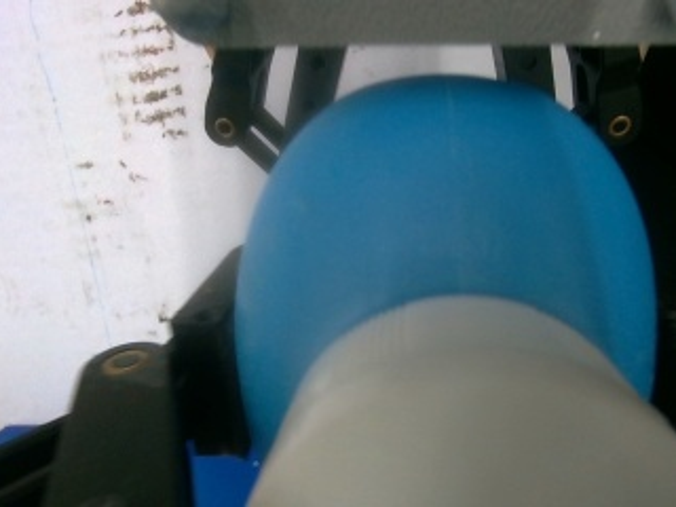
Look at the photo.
What depth would a depth sensor at the camera report for the grey cap at (x=489, y=423)? about 2.0 in
Find the distance between the spot at (x=129, y=389) and the camera. about 3.1 in
the spot at (x=550, y=180) further from lens than the spot at (x=159, y=205)
(yes/no) no
Determine whether the spot at (x=208, y=425) is positioned at a distance of less than 6 in from the camera. (yes/no) yes
Going by depth from the camera, is the spot at (x=123, y=366) the nearer one relative to the spot at (x=51, y=389)? (yes/no) yes
